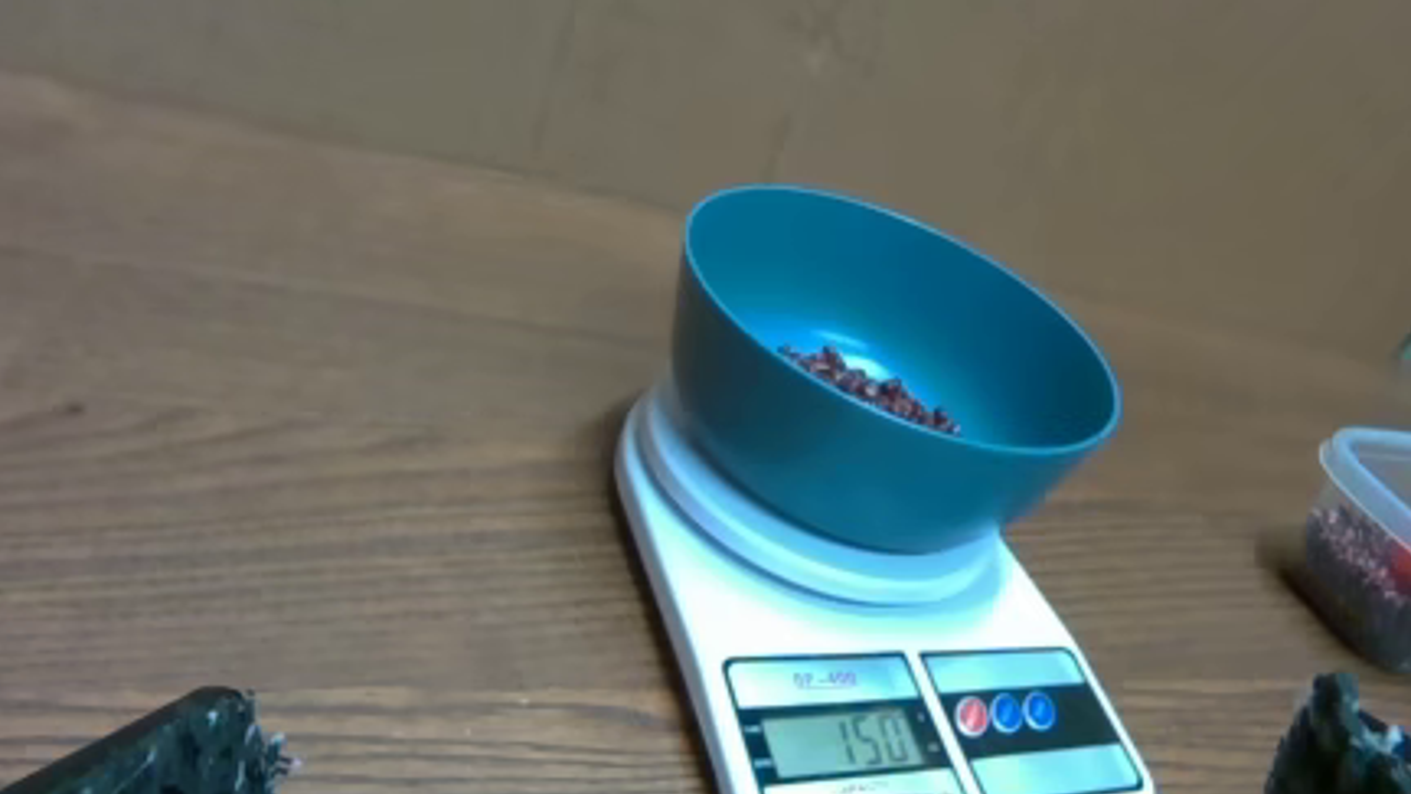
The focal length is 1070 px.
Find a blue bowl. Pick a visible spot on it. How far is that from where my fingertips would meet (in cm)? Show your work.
Where the fingertips would meet: at (778, 751), depth ≈ 9.5 cm
Blue bowl: at (818, 272), depth ≈ 45.0 cm
Ahead = object depth - fingertip depth = 45.0 - 9.5 = 35.5 cm
Right of the fingertips ≈ 1.3 cm
Down from the fingertips ≈ -7.7 cm
Total distance = √(ahead² + right² + down²) = √(35.5² + 1.3² + (-7.7)²) = 36.3 cm
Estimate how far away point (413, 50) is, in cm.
55.2
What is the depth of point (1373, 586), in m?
0.48
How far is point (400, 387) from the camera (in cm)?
40.5
